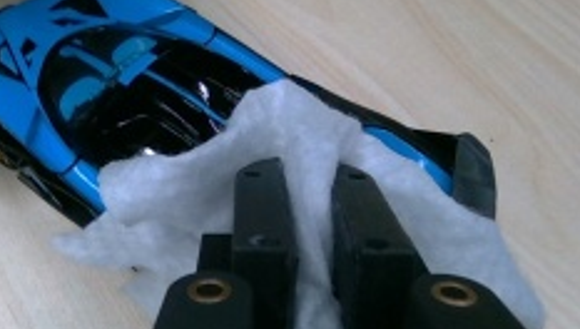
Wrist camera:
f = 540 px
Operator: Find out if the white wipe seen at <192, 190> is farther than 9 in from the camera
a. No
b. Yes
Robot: a
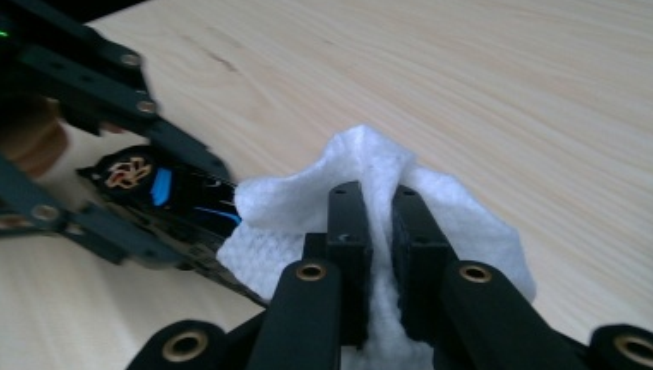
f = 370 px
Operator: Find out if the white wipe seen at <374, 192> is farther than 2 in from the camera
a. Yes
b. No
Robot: a
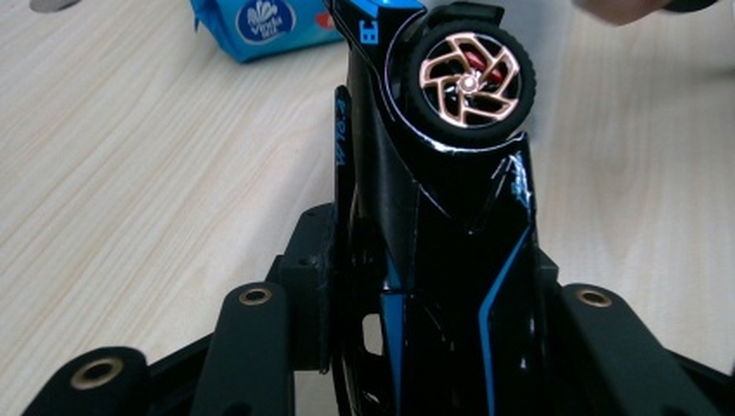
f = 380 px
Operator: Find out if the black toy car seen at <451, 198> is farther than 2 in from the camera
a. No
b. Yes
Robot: b
